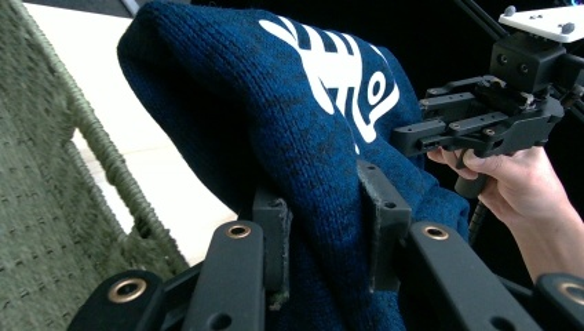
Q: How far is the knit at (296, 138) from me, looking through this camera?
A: ~0.079 meters
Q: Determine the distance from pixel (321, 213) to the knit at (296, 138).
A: ~0.021 meters
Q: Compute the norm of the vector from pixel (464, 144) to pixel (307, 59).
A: ~0.151 meters
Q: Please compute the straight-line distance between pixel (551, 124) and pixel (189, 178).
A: ~0.324 meters
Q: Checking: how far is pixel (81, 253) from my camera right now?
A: ~0.224 meters
